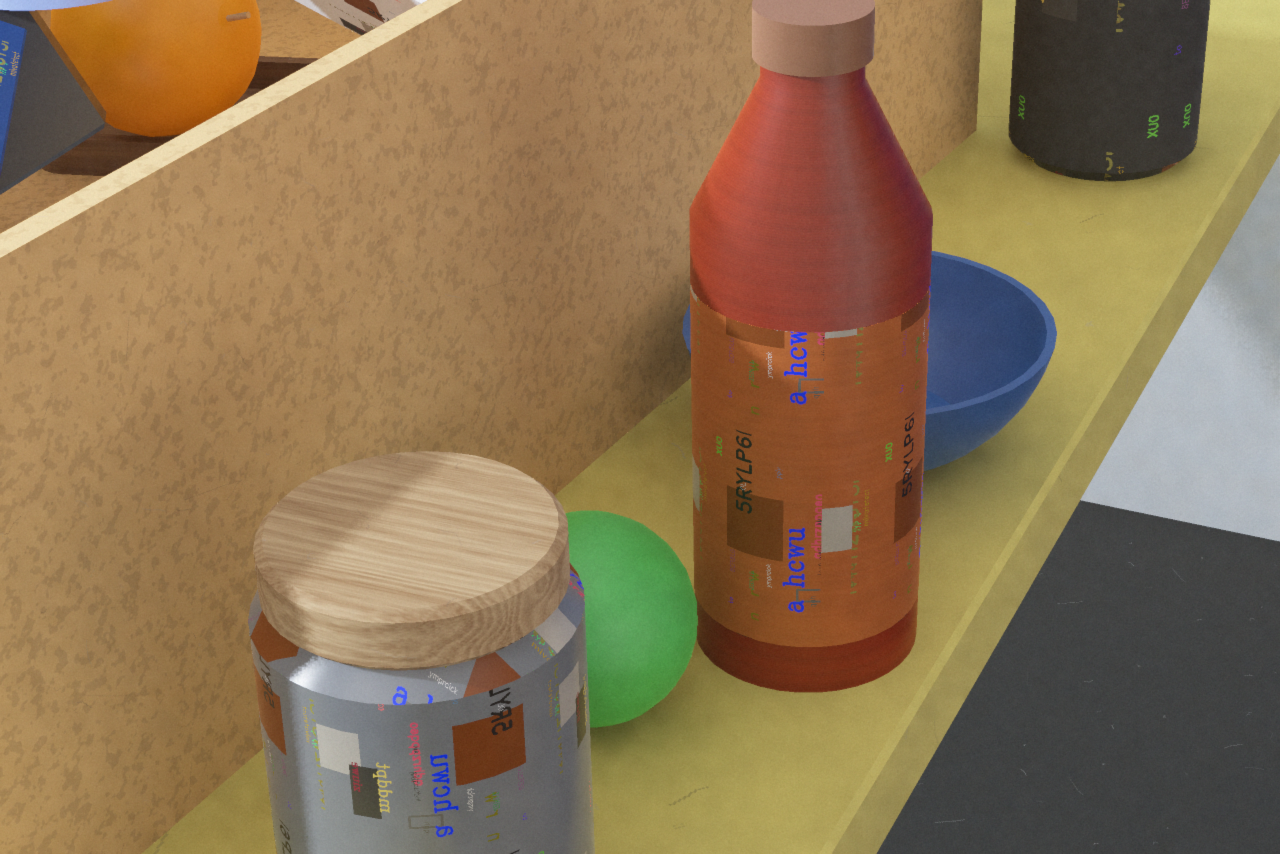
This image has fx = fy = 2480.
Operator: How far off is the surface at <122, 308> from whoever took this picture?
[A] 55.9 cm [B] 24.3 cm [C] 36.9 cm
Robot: [A]
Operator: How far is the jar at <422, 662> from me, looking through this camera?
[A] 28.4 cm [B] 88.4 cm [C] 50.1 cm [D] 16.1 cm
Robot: [C]
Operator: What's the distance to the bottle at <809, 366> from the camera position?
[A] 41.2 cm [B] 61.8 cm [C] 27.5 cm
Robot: [B]
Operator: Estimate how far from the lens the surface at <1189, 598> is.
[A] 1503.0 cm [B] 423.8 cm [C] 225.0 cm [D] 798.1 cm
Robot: [C]
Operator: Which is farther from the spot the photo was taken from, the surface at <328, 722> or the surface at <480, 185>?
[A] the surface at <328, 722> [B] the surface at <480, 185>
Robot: [B]
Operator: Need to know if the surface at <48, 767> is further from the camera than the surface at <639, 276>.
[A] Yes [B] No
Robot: [B]
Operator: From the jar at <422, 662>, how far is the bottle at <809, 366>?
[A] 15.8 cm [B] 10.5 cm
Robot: [A]
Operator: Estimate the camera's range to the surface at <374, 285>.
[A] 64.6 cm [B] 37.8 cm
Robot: [A]
